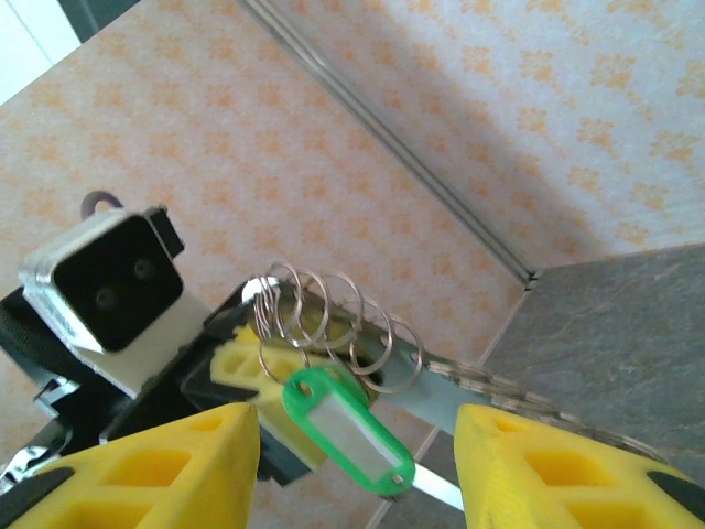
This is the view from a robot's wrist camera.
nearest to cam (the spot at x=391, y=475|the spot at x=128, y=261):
The spot at x=391, y=475
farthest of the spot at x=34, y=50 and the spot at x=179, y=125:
The spot at x=34, y=50
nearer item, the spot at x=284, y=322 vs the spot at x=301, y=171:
The spot at x=284, y=322
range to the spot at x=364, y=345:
0.133 m
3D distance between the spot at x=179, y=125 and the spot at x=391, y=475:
0.804 m
